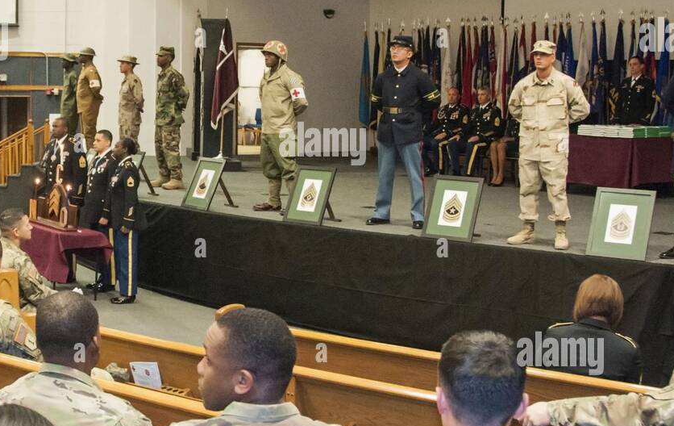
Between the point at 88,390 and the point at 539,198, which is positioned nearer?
the point at 88,390

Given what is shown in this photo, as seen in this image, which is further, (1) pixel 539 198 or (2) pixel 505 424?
(1) pixel 539 198

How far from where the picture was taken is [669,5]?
11.8m

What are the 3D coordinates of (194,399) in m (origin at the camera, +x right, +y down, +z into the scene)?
(-0.48, 0.63, 3.42)

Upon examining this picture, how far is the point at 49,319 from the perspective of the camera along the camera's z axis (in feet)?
9.28

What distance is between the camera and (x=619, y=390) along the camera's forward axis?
3.45 meters

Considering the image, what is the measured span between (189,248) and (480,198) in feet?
10.1

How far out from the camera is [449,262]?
708cm

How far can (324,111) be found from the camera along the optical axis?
51.7ft

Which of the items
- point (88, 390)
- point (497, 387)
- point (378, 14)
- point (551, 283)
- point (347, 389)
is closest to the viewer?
point (497, 387)

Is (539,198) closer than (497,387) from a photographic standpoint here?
No

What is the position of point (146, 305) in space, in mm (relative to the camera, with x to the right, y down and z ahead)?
(-1653, 799, 8678)

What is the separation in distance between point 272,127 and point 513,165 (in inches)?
178

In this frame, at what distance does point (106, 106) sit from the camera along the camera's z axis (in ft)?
47.0

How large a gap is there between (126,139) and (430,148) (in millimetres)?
4754

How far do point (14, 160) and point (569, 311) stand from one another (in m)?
9.53

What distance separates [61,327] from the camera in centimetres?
281

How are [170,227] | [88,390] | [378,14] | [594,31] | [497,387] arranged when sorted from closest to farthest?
1. [497,387]
2. [88,390]
3. [170,227]
4. [594,31]
5. [378,14]

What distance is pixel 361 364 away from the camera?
428cm

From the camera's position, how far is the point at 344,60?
15.8m

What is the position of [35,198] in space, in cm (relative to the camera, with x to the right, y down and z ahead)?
(-293, -15, 971)

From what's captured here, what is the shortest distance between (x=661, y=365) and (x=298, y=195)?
317 centimetres

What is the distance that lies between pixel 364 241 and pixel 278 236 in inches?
34.7
